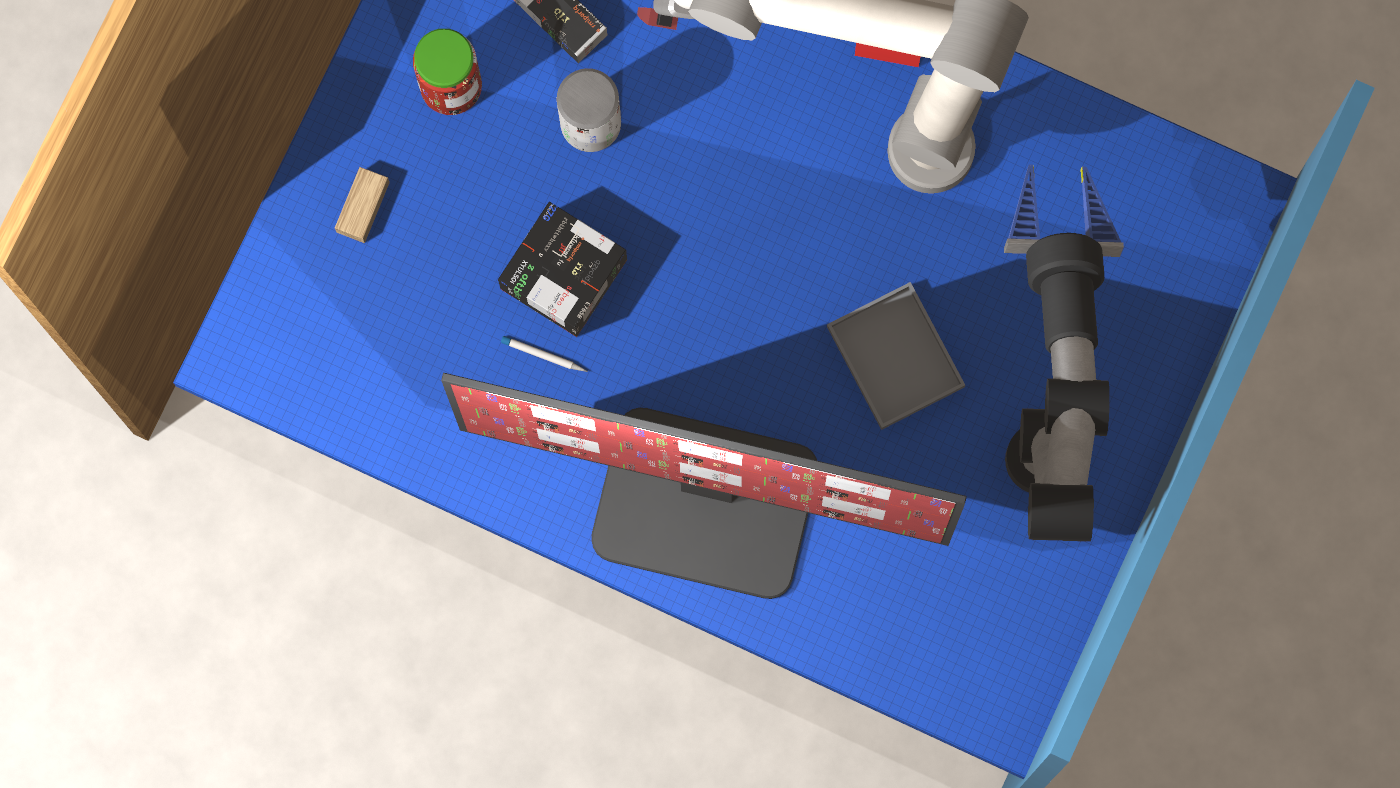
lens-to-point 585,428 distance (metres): 4.46
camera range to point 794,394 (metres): 4.85
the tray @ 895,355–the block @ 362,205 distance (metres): 0.60
